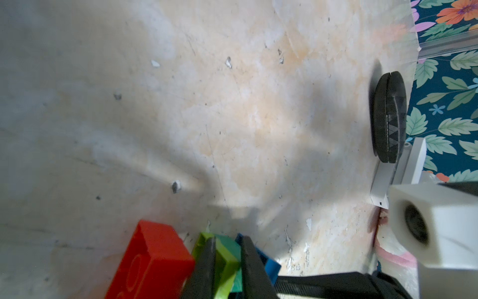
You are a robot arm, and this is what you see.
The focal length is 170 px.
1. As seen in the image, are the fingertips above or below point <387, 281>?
above
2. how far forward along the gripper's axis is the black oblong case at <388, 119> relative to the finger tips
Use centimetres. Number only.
19.6
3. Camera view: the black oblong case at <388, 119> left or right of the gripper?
right
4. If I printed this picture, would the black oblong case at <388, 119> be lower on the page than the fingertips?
no
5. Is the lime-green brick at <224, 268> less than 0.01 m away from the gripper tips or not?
no
